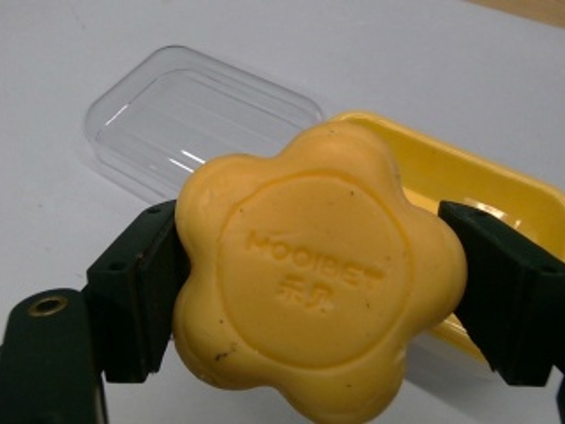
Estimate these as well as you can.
**From where this photo was taken, how far away is the flower-shaped orange soap at <315, 272>?**
Close to 0.070 metres.

**What's the depth to the lid at <196, 115>?**
Its depth is about 0.251 metres.

**Say the depth of pixel <202, 30>.**
Depth: 0.298 metres.

